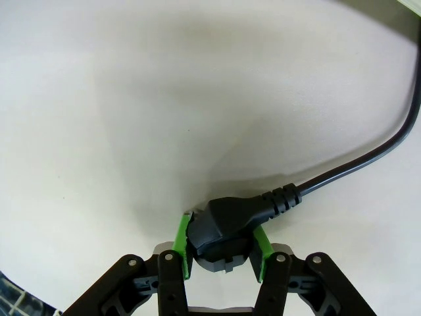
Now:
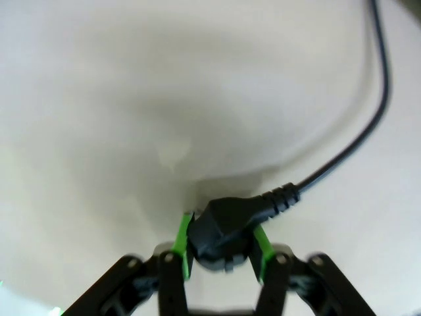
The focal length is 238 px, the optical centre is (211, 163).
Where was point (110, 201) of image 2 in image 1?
[248, 288]
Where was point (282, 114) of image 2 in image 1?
[383, 222]
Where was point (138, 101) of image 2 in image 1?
[284, 228]
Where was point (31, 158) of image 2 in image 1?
hidden
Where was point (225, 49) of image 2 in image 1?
[353, 186]
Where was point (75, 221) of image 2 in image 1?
[212, 300]
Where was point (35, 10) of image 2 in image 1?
[168, 142]
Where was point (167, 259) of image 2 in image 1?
on the gripper
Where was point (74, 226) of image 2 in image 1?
[211, 303]
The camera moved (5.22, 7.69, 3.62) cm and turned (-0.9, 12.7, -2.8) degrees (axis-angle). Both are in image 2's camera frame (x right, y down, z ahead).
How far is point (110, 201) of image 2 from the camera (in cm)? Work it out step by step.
Match in image 1: (248, 288)
Lens distortion: too large to triangulate
Depth ~ 14.6 cm
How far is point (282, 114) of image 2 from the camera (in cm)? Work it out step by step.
Match in image 1: (383, 222)
Lens distortion: too large to triangulate
Depth ~ 13.3 cm
